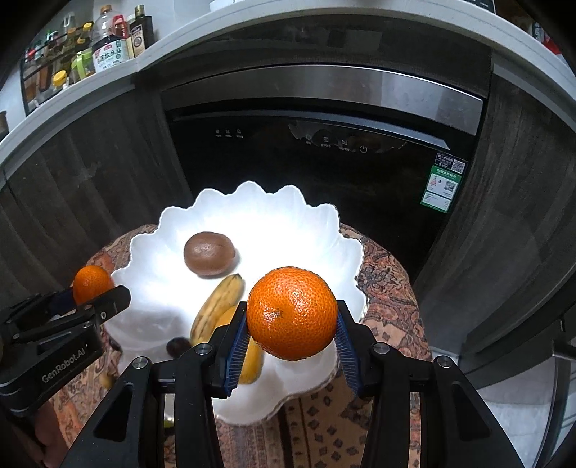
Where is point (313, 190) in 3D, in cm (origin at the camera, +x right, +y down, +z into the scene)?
(4.0, -9.8, 37.1)

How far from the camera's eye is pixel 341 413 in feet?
0.532

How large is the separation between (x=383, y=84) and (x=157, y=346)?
0.397 meters

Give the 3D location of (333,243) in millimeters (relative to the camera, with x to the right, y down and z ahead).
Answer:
(46, -5, 236)

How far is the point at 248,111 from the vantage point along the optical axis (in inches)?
12.42

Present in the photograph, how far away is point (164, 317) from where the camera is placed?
9.16 inches

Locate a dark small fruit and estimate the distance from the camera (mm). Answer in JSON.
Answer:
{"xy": [176, 346], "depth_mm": 189}

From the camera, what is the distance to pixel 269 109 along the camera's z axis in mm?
298

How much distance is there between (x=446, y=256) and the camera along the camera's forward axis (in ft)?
1.028

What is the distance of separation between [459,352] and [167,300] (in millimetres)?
777

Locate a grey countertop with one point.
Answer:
(172, 47)

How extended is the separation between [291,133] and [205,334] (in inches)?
11.70

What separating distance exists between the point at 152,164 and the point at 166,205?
13.1 cm

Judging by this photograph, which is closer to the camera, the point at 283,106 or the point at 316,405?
the point at 316,405

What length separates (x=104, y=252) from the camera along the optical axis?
0.333 metres

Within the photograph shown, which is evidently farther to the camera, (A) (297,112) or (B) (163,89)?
(B) (163,89)

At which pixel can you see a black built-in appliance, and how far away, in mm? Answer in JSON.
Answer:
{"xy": [324, 169], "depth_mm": 330}

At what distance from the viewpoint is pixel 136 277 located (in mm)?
231

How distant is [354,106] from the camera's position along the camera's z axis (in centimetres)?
23.7

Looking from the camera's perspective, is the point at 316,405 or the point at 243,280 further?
the point at 243,280
